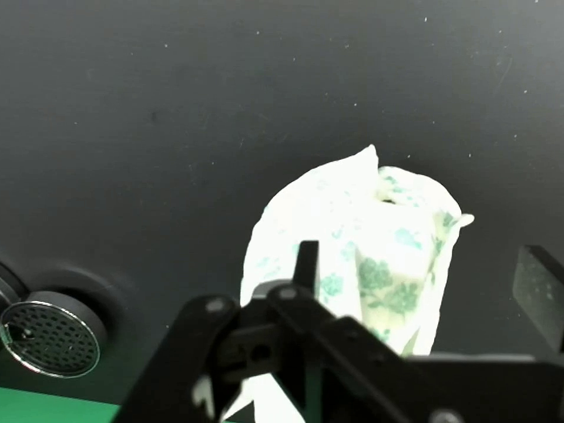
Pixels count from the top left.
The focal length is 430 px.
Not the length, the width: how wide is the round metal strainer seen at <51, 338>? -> 9.1 centimetres
